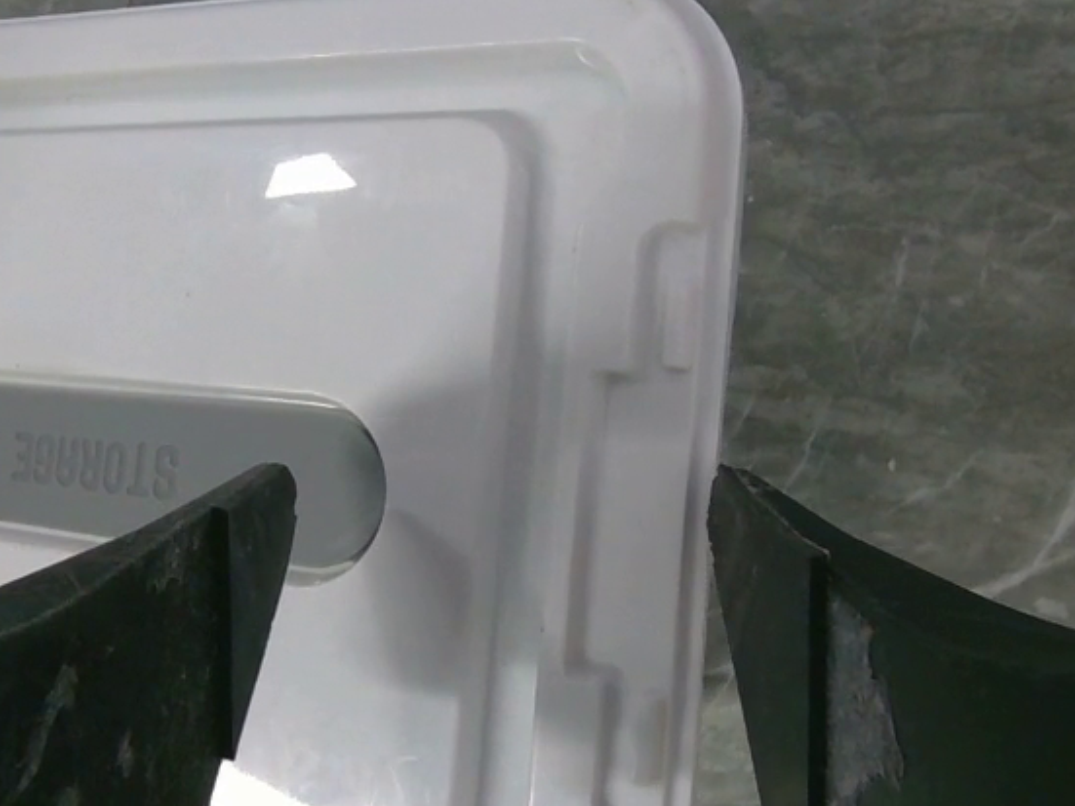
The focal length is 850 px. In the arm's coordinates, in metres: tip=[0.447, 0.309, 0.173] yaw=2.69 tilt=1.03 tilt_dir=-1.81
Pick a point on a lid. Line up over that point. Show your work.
Lid: pixel (313, 231)
Where the gripper would land: (510, 488)
Offset right in the picture ~ -0.041 m
Offset up in the picture ~ 0.051 m
Picture right, in the arm's axes = (cos(yaw), sin(yaw)) = (cos(2.69), sin(2.69)) = (-0.900, 0.436)
Picture up, in the arm's axes = (-sin(yaw), cos(yaw)) = (-0.436, -0.900)
Move = offset right * picture right + offset up * picture up = -0.041 * (-0.900, 0.436) + 0.051 * (-0.436, -0.900) = (0.015, -0.064) m
Goal = tip + move = (0.447, 0.309) + (0.015, -0.064) = (0.462, 0.245) m
Length of the move = sqrt(0.015**2 + (-0.064)**2) = 0.066 m
Lined up to begin with (within 0.02 m)? 0.066 >= 0.02, so no
